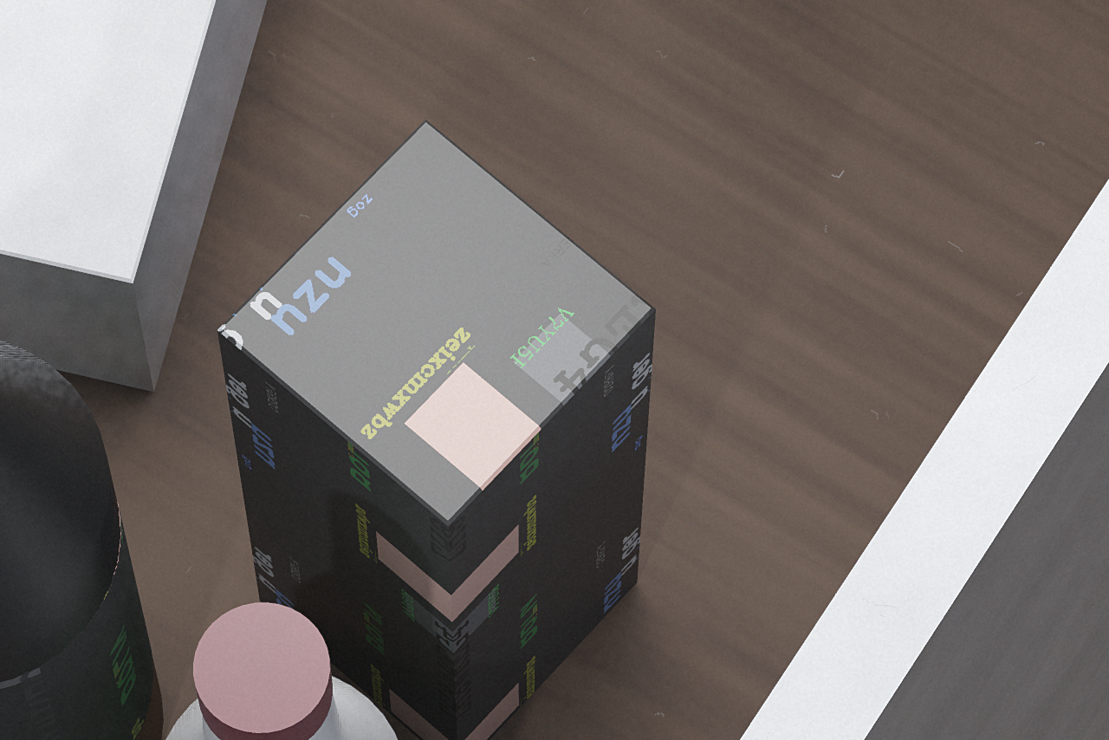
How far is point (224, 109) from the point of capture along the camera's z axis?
1.353 m

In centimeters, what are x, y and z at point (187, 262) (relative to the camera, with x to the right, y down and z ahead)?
(-10.1, -3.0, 134.8)

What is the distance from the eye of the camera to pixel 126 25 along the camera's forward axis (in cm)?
129.3

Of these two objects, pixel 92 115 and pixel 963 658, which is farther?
pixel 92 115

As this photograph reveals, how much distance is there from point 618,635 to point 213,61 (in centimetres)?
18.9

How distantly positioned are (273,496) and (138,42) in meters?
0.145

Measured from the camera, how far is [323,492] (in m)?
1.178

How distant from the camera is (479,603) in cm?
119.2

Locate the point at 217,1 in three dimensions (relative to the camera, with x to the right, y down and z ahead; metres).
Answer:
(-0.090, -0.098, 1.301)

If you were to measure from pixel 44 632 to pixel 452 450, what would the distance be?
105 mm

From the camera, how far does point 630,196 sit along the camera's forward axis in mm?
1364

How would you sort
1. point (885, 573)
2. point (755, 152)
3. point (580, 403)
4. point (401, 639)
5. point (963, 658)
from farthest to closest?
point (755, 152) → point (401, 639) → point (580, 403) → point (963, 658) → point (885, 573)

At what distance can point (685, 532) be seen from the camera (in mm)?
1328

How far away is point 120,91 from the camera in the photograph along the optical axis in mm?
1286

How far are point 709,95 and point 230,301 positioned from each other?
0.147 m

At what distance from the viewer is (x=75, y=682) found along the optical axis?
46.56 inches

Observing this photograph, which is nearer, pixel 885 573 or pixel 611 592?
pixel 885 573
